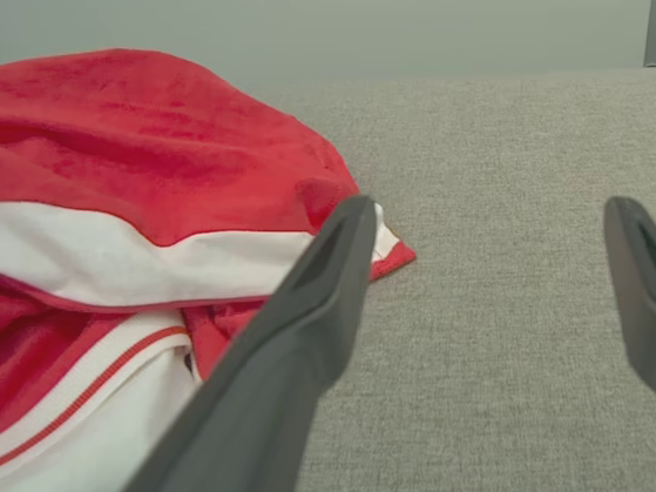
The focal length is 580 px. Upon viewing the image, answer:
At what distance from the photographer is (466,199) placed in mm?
287

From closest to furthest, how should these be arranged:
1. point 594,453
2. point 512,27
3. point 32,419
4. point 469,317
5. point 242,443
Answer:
point 242,443 < point 594,453 < point 32,419 < point 469,317 < point 512,27

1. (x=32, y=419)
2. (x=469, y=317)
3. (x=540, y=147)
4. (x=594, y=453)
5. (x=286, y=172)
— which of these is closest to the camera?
(x=594, y=453)

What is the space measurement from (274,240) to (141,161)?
63 millimetres

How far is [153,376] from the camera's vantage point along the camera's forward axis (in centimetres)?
21.3

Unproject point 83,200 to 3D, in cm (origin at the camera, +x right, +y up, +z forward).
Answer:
(-8.3, 1.7, 22.5)

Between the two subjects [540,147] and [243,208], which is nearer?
[243,208]

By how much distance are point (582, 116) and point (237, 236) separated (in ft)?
0.742

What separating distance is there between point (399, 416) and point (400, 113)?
0.743 feet

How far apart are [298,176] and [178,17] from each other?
59.5 centimetres

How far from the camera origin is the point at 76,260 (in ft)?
0.712

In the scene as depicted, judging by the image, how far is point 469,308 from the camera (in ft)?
0.771

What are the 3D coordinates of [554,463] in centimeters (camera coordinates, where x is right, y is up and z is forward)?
(7.3, -7.1, 18.2)

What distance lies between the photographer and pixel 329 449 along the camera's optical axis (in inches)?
8.19

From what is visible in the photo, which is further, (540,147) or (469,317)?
(540,147)

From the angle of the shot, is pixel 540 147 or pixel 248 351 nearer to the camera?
pixel 248 351

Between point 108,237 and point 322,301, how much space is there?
0.155 metres

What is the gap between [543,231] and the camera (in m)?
0.256

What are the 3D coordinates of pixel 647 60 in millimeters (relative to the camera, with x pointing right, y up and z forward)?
(405, 237, 650)

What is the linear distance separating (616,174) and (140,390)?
233mm

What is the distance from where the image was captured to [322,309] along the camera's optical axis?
0.083 metres

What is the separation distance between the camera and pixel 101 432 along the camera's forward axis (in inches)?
7.72

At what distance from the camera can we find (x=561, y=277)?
9.20 inches
